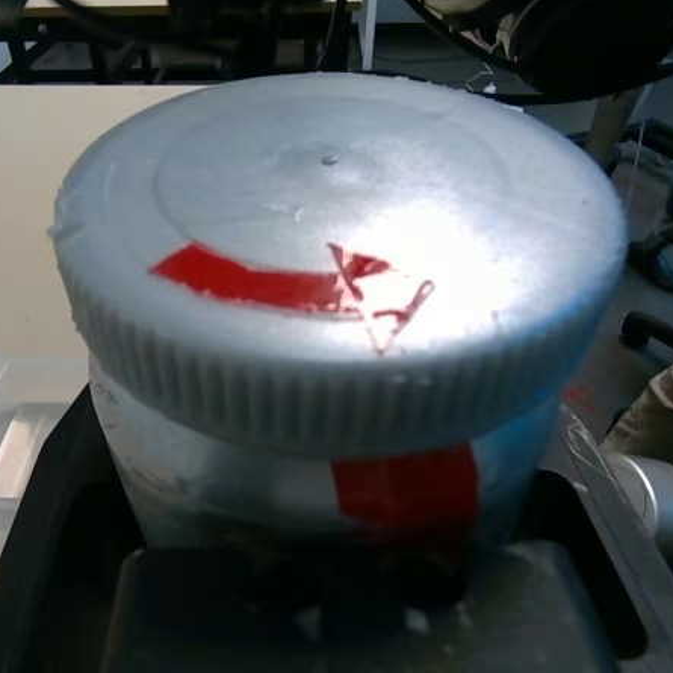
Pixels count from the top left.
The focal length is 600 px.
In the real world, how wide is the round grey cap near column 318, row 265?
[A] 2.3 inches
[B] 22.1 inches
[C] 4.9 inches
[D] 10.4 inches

[A] 2.3 inches

